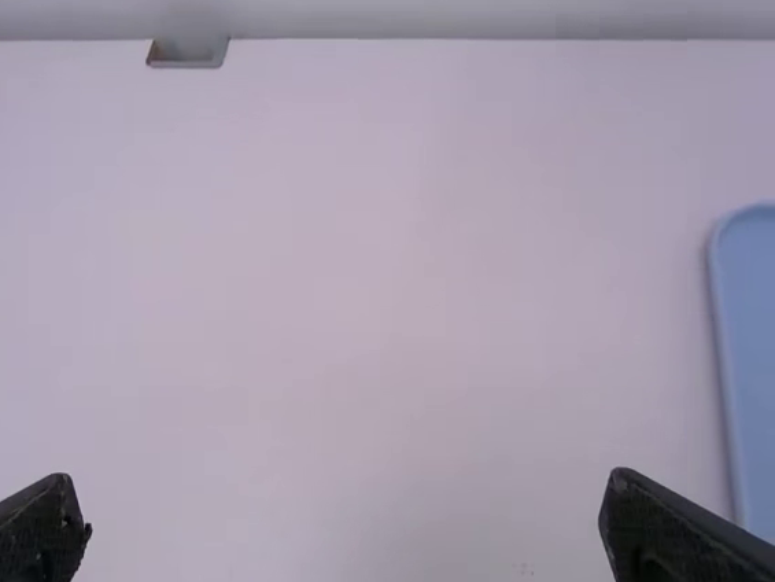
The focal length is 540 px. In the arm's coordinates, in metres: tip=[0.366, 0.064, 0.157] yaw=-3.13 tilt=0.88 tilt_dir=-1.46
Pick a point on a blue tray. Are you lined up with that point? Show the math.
Blue tray: pixel (742, 240)
Where the gripper would land if it went straight down: (390, 532)
Gap right in the image ~ 0.208 m
Gap up in the image ~ 0.151 m
Image right, in the arm's axes = (cos(yaw), sin(yaw)) = (cos(-3.13), sin(-3.13)) = (-1.000, -0.012)
Image up, in the arm's axes = (-sin(yaw), cos(yaw)) = (0.012, -1.000)
Move = gap right * image right + gap up * image up = 0.208 * (-1.000, -0.012) + 0.151 * (0.012, -1.000) = (-0.206, -0.153) m
New position = tip + move = (0.366, 0.064) + (-0.206, -0.153) = (0.160, -0.089) m
Length of the move = sqrt((-0.206)**2 + (-0.153)**2) = 0.257 m
Lined up (within 0.02 m)? 0.257 >= 0.02, so no
